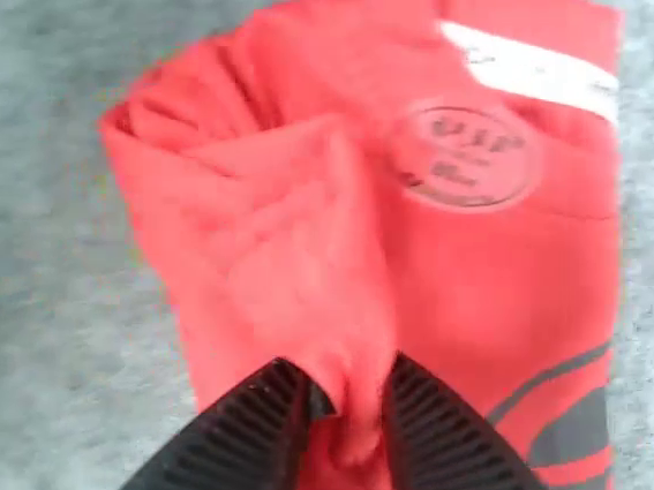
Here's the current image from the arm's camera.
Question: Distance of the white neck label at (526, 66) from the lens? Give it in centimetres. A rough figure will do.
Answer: Approximately 13 centimetres.

